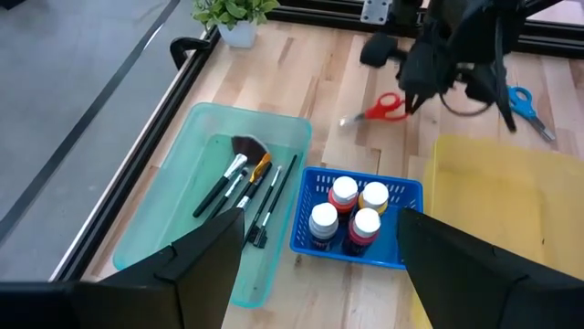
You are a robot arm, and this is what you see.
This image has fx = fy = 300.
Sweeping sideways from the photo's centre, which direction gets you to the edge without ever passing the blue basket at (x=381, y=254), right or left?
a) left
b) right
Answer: a
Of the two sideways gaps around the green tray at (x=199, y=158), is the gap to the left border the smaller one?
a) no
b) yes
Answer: b
